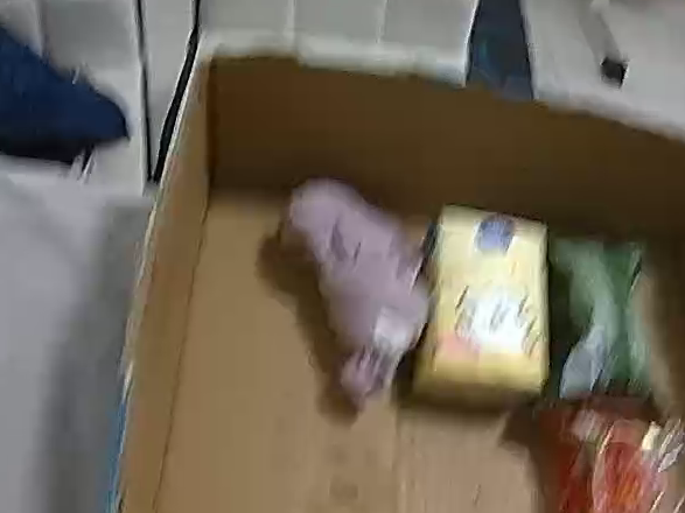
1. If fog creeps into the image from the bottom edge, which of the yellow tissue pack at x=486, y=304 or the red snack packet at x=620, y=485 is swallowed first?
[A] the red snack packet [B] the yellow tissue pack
[A] the red snack packet
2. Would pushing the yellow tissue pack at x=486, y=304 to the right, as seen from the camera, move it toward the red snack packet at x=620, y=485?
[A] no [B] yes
[B] yes
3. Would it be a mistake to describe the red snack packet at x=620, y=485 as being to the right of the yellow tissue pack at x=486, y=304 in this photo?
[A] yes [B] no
[B] no
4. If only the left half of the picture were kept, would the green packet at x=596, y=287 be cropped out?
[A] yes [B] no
[A] yes
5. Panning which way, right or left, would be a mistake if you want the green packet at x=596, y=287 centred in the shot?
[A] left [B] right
[A] left
